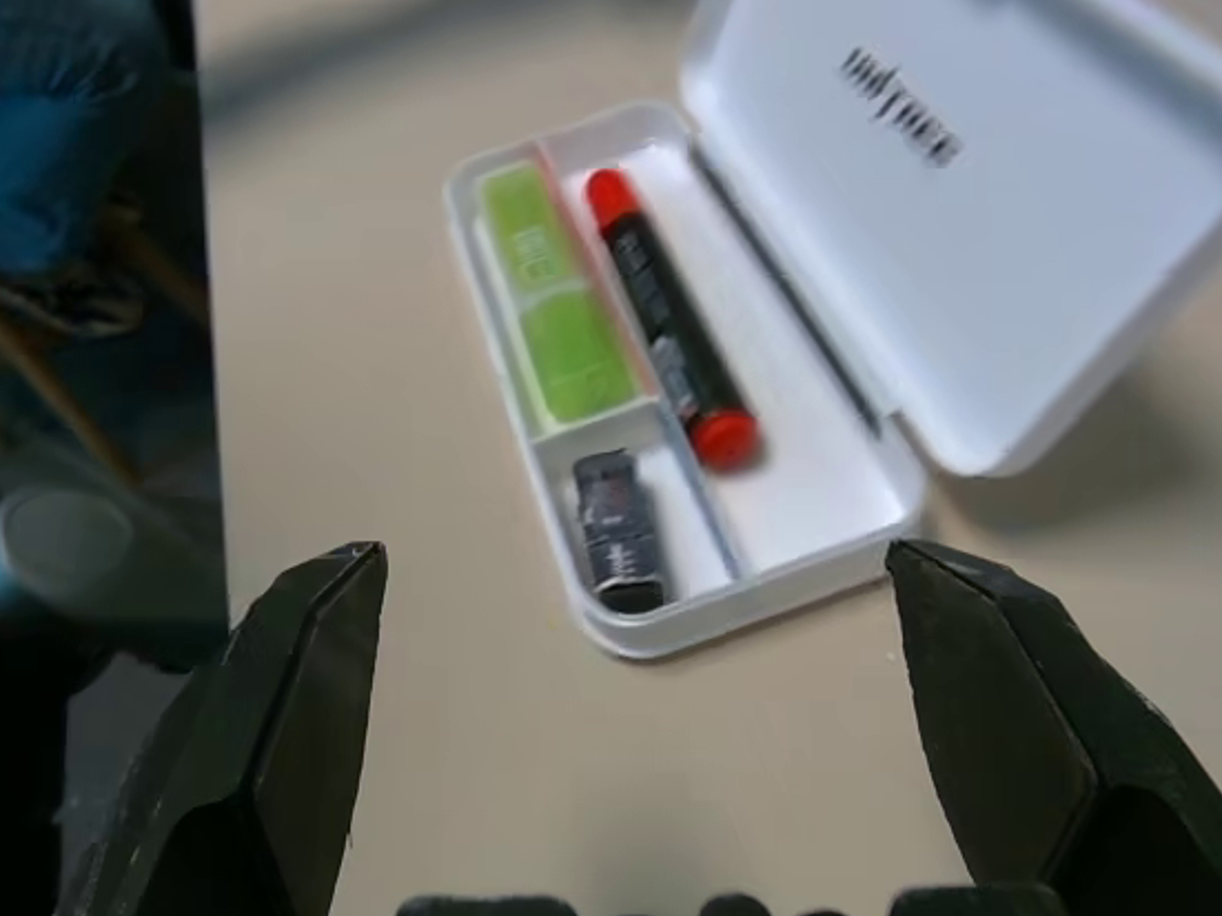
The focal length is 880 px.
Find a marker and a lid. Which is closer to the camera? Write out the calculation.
Marker: pixel (699, 389), depth ≈ 22.2 cm
Lid: pixel (990, 178), depth ≈ 18.8 cm
Depths: 18.8 < 22.2
Answer: lid
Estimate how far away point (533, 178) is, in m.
0.29
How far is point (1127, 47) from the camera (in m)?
0.16
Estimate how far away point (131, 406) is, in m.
1.34
